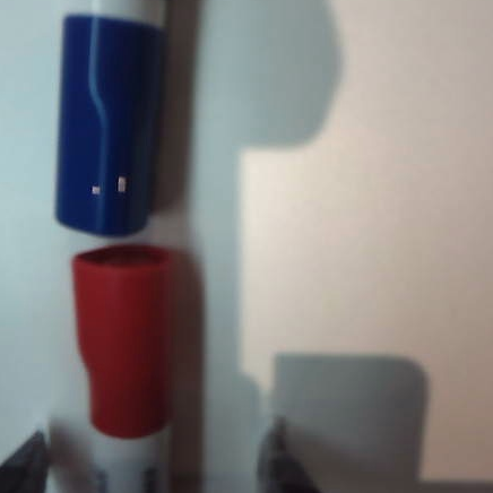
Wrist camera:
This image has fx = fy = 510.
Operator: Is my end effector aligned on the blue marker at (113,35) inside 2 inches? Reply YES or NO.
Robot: NO.
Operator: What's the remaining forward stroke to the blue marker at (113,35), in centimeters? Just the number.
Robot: 1.0
